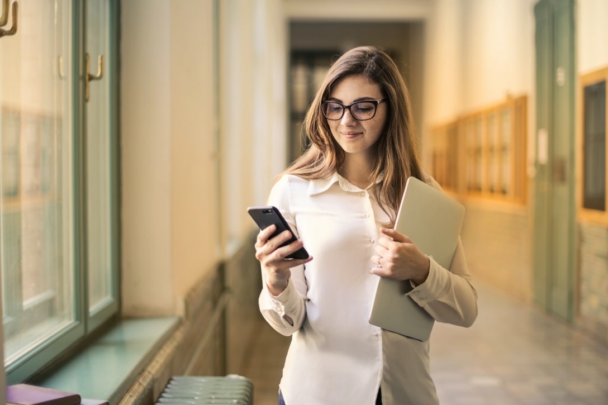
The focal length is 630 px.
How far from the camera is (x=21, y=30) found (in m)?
1.88

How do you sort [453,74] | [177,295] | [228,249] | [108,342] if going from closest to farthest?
[108,342] < [177,295] < [228,249] < [453,74]

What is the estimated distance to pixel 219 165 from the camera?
4.60 metres

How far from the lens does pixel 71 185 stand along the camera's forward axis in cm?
226

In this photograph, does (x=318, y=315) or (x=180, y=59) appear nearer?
(x=318, y=315)

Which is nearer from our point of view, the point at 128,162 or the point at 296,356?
the point at 296,356

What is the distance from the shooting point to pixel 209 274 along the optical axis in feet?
12.6

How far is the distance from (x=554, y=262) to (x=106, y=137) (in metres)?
5.92

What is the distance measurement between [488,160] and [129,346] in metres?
8.46

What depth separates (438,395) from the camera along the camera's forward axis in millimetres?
4423

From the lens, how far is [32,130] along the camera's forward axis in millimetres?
1963

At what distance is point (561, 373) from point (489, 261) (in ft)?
16.3

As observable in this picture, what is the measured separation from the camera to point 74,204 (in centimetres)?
227

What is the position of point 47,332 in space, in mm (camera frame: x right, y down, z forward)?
(-816, 415, 2034)

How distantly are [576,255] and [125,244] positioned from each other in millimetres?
5222

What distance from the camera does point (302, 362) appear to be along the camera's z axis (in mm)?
1725

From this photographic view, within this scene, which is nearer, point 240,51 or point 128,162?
point 128,162

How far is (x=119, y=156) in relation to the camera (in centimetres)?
273

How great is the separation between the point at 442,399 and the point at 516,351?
5.25ft

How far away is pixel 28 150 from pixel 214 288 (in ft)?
7.28

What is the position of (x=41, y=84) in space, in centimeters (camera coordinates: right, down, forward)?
(-83, -37, 203)

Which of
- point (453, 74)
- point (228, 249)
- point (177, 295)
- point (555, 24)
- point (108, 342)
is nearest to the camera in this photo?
point (108, 342)

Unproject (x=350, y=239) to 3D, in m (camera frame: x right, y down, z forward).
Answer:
(0.12, 0.10, 1.70)
